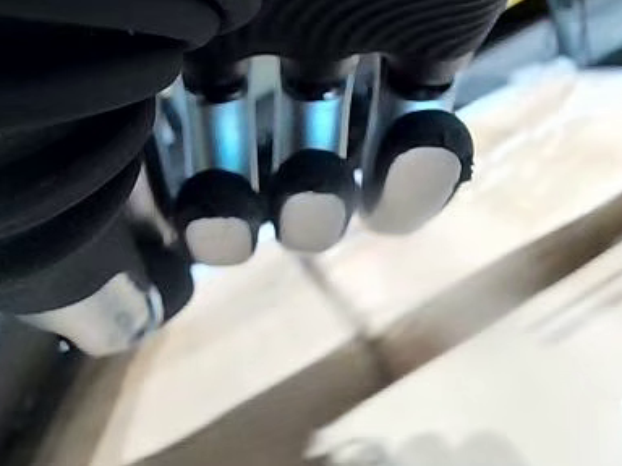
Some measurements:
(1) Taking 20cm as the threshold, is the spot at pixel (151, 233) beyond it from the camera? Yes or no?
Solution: No
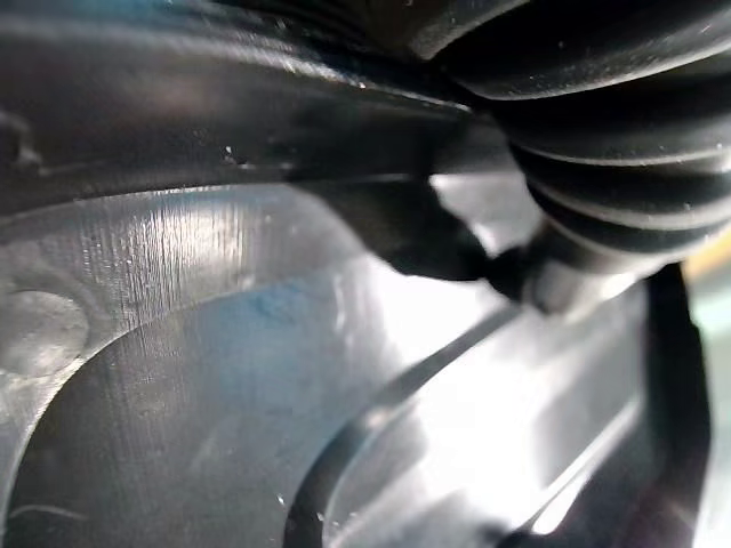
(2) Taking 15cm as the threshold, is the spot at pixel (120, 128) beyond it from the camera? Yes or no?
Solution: No
